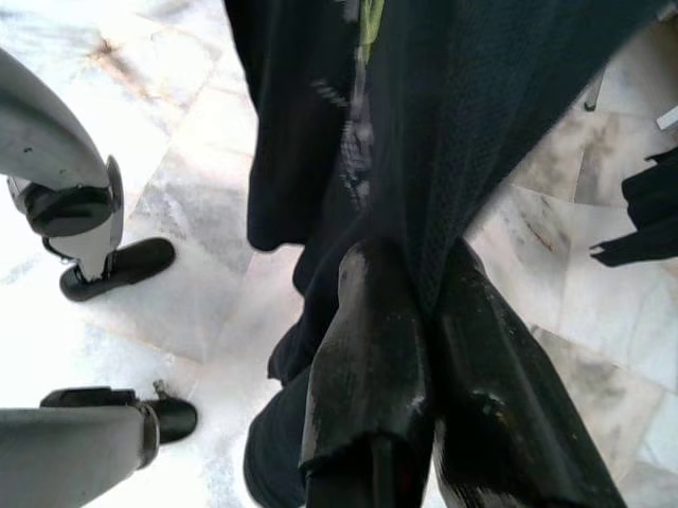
Q1. Which is the far one, the spot at 537,185 or the spot at 35,327? Answer in JSON.
A1. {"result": "spot at 537,185"}

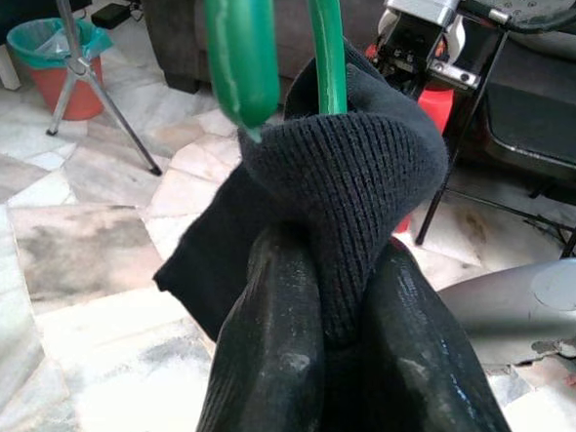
Q2. Which is the far one, the spot at 174,217 or the spot at 363,318? Answer in JSON.
A2. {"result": "spot at 174,217"}

